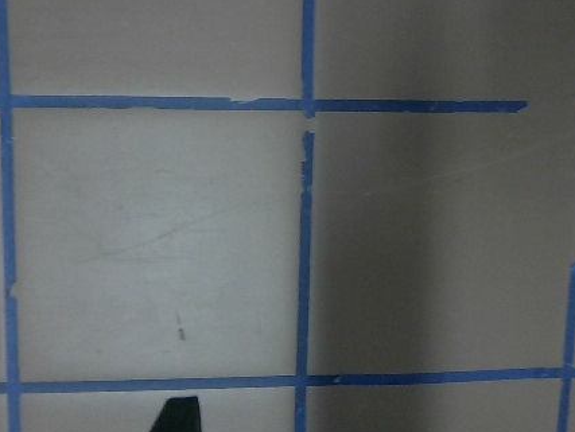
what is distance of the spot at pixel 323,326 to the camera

approx. 54.8 cm

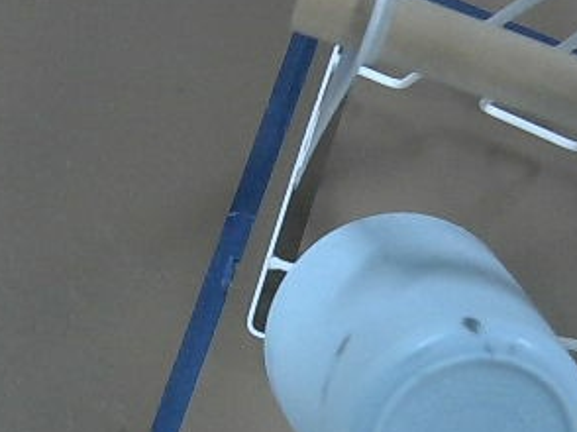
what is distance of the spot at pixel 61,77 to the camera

approx. 34.5 cm

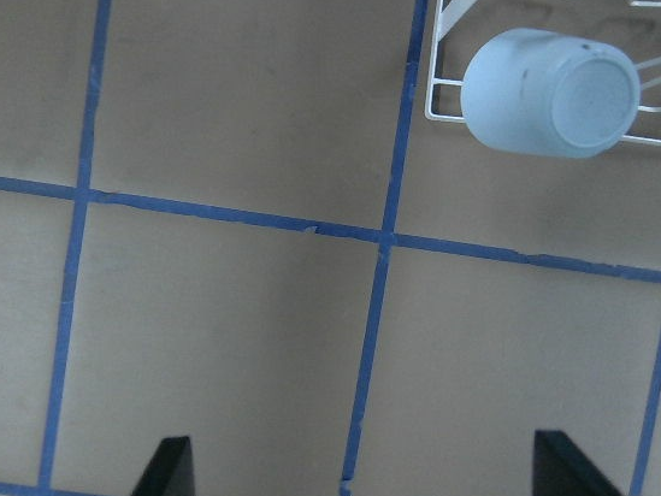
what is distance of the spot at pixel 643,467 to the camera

approx. 46.6 cm

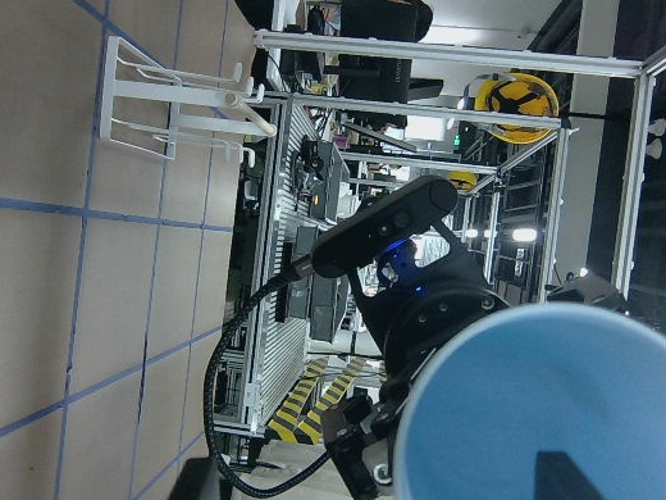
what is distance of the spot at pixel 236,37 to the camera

approx. 129.3 cm

